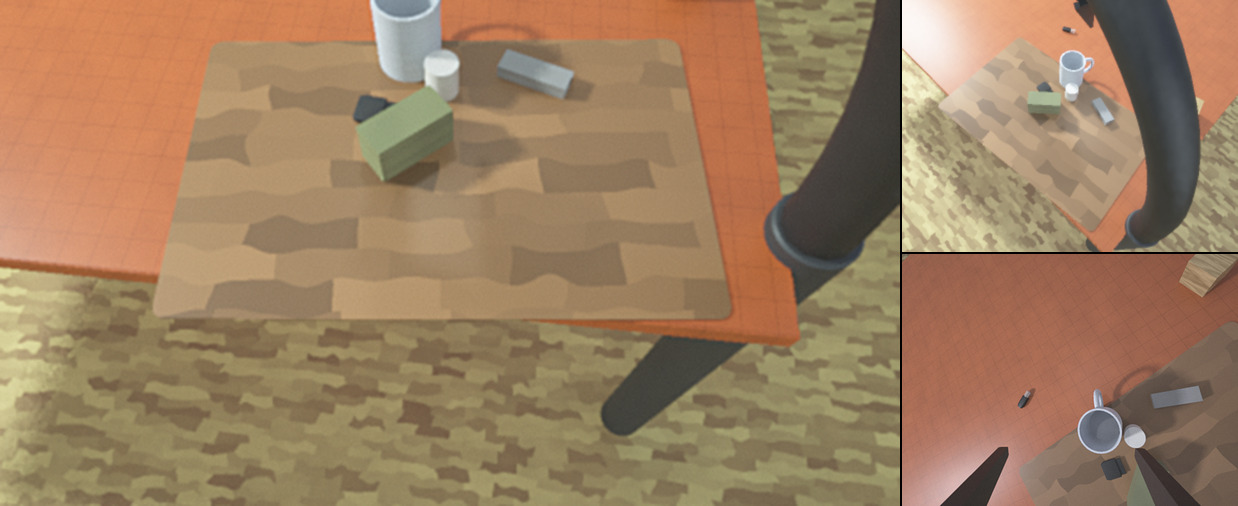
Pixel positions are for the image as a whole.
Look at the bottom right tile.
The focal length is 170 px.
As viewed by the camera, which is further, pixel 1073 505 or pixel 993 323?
pixel 993 323

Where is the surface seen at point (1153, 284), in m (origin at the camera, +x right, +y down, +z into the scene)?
(0.186, -0.214, 0.388)

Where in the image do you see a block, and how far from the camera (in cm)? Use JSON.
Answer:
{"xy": [1176, 397], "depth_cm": 33.2}

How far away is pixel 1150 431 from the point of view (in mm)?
353

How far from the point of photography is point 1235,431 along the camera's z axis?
12.31 inches

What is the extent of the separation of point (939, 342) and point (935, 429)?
0.28 metres

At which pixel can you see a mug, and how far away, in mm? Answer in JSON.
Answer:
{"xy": [1100, 427], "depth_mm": 378}

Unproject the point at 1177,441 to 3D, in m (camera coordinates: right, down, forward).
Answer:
(0.207, 0.120, 0.337)

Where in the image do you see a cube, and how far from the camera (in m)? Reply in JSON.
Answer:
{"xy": [1206, 271], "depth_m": 0.307}

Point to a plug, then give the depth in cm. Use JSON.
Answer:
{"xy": [1113, 468], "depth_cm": 35.6}

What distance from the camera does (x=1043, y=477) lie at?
1.335 feet

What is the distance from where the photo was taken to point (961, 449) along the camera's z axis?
0.49m

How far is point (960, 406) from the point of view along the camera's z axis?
0.51m

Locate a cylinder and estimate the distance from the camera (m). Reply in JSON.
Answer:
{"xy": [1134, 436], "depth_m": 0.321}

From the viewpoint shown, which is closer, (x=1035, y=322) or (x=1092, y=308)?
(x=1092, y=308)

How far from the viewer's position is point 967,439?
48.6 centimetres

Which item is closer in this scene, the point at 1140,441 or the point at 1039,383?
the point at 1140,441

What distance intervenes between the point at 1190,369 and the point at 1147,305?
6.45 inches

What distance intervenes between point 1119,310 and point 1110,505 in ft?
1.39

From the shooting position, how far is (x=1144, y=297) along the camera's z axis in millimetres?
390

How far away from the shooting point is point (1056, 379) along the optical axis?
0.43 meters

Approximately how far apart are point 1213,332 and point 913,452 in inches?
33.63
